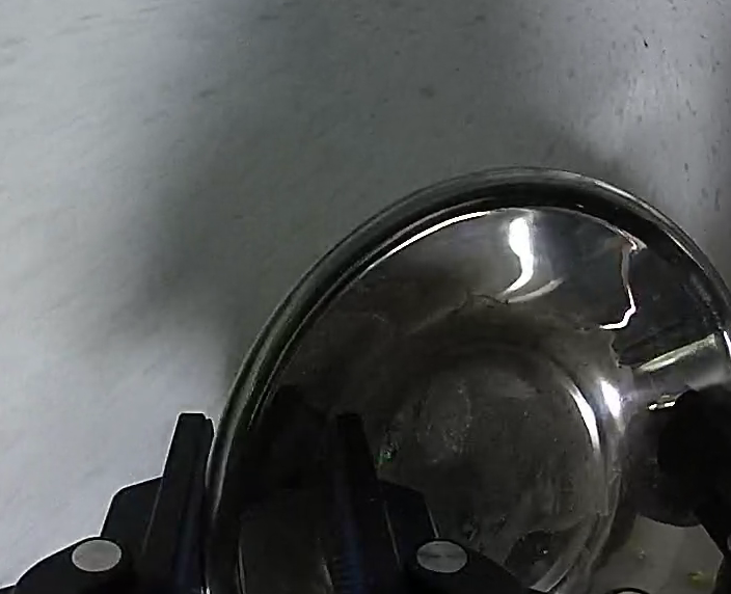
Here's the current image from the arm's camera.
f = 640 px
camera depth of the spot at x=33, y=408 (inches) ... 5.0
the spot at x=196, y=174 camera range (inches) ... 5.4
Euclidean the spot at x=580, y=481–the spot at x=247, y=82 (inches) ... 4.8
more distant: the spot at x=580, y=481 or the spot at x=51, y=577 ... spot at x=580, y=481
depth of the spot at x=532, y=323 (inches) ... 5.4
the spot at x=247, y=82 distance from viewpoint (inches) ... 5.6
the spot at x=562, y=538 depth (from camera) (inches) ... 5.6
straight-line distance the spot at x=562, y=538 to the spot at x=33, y=408 (inches) ... 5.0
